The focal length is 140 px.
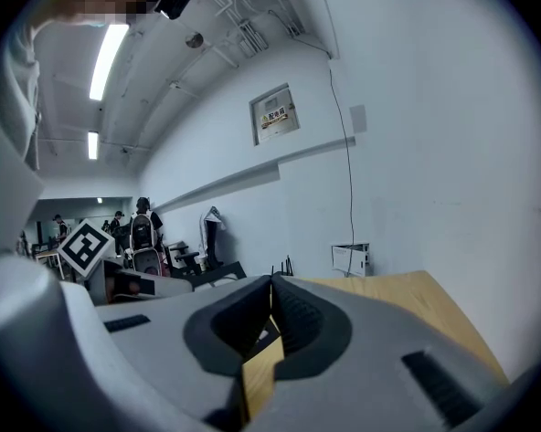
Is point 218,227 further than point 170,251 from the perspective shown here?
No

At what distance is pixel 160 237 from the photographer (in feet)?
4.807

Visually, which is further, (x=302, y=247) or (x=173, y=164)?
(x=173, y=164)

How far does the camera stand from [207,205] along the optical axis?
1780 mm

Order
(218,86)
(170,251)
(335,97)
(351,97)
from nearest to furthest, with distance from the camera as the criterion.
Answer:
(351,97) → (335,97) → (218,86) → (170,251)

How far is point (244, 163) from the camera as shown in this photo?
1275 mm

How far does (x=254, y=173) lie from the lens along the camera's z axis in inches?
54.35

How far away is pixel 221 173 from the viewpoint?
4.689 feet

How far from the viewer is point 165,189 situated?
2.154 metres

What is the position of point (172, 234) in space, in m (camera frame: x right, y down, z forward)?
(-1.963, 0.385, 2.420)

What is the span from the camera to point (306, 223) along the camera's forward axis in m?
1.097

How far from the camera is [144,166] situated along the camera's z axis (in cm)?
287.1

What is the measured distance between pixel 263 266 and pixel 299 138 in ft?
4.169

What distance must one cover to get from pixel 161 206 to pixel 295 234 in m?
2.829

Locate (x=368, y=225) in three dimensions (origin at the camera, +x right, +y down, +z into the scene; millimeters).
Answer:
(703, 72, 868)

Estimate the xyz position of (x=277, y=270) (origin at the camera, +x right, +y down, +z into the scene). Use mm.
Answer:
(69, 556, 1349)

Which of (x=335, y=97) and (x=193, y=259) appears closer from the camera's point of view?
(x=335, y=97)

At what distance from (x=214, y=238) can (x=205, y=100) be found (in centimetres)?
195.9

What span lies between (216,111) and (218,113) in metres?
0.077

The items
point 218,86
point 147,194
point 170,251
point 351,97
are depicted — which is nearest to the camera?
point 351,97

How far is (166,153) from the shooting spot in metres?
2.094

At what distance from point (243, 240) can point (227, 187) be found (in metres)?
0.654

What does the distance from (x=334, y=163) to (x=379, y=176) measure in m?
0.336
